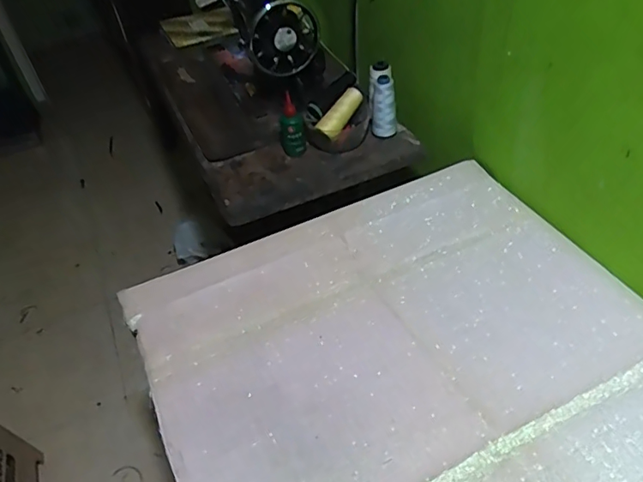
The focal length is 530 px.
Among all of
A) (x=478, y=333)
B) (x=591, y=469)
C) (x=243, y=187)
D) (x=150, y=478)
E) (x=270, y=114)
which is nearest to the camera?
(x=591, y=469)

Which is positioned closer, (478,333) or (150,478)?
(478,333)

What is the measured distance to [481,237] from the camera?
801mm

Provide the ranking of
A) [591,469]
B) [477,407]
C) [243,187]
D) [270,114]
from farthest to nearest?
[270,114] → [243,187] → [477,407] → [591,469]

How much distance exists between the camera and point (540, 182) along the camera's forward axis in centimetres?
80.6

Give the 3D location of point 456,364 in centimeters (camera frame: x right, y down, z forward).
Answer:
(16.4, 15.0, 64.5)

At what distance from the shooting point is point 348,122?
1.01 m

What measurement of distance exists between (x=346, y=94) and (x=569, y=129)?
417mm

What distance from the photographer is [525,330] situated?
0.67 meters

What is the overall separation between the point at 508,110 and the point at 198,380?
61.8 cm

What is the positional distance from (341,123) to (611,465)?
69.5 centimetres

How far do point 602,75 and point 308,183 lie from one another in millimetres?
497

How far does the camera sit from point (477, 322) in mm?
686

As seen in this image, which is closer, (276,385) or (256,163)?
(276,385)

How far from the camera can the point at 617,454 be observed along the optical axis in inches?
21.54

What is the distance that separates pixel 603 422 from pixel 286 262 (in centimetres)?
44.9

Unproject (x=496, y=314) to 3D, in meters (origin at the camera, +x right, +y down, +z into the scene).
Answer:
(0.229, 0.096, 0.693)

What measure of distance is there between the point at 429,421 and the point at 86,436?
1255 millimetres

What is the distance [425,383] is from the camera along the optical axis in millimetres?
627

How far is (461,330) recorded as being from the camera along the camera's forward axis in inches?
26.81

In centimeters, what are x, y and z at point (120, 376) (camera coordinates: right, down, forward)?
(-60.3, 40.8, 159.1)

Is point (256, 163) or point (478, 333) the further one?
point (256, 163)

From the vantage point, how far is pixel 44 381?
1.68 meters
